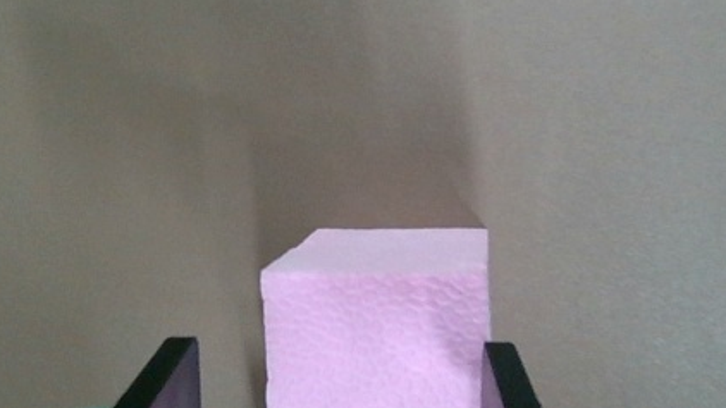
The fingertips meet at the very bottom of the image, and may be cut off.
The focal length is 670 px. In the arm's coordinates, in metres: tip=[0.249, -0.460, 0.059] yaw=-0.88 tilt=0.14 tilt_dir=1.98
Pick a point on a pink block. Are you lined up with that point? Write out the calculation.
Pink block: pixel (379, 319)
Where the gripper would land: (341, 388)
Gap right in the image ≈ 0.009 m
Gap up in the image ≈ 0.017 m
Image right, in the arm's axes = (cos(yaw), sin(yaw)) = (cos(-0.88), sin(-0.88)) = (0.637, -0.771)
Image up, in the arm's axes = (-sin(yaw), cos(yaw)) = (0.771, 0.637)
Move = gap right × image right + gap up × image up = 0.009 × (0.637, -0.771) + 0.017 × (0.771, 0.637) = (0.019, 0.004) m
New position = tip + move = (0.249, -0.460) + (0.019, 0.004) = (0.268, -0.456) m
Distance to move = √(0.019² + 0.004²) = 0.019 m
Lined up (within 0.02 m)? 0.019 < 0.02, so yes
